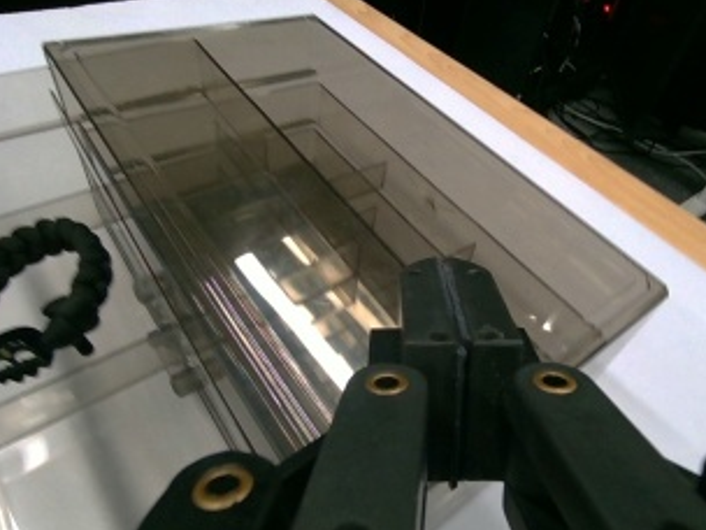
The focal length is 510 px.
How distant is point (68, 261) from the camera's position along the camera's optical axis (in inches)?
10.92

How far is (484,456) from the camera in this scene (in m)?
0.079

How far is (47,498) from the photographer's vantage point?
0.655 ft

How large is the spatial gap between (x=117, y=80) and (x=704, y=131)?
2065 mm

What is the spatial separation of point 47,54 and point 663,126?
6.839ft

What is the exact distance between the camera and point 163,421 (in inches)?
8.79

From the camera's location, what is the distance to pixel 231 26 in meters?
0.258

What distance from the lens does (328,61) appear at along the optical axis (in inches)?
11.27

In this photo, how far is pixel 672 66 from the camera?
1457 mm

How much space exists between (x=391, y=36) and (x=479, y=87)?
0.380ft

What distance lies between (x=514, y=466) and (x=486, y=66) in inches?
68.86

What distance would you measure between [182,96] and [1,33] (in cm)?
27.3

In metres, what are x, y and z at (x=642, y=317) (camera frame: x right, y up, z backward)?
(0.095, -0.017, -0.157)

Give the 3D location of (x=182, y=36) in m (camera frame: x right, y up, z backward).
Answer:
(-0.080, 0.108, -0.246)

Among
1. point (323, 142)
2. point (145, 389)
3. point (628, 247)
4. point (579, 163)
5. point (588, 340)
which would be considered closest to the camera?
point (588, 340)

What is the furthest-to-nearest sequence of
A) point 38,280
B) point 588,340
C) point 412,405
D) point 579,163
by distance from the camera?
point 579,163 → point 38,280 → point 588,340 → point 412,405

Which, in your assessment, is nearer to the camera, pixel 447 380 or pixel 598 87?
pixel 447 380

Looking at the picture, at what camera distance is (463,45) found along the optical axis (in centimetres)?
163.2

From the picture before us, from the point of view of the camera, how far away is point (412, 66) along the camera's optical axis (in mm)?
475

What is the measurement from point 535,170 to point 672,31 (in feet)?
5.020

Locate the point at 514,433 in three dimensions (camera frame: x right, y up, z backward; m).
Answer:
(0.024, -0.025, -0.073)

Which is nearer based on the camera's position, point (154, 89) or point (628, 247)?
point (154, 89)

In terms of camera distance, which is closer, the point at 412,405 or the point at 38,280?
the point at 412,405
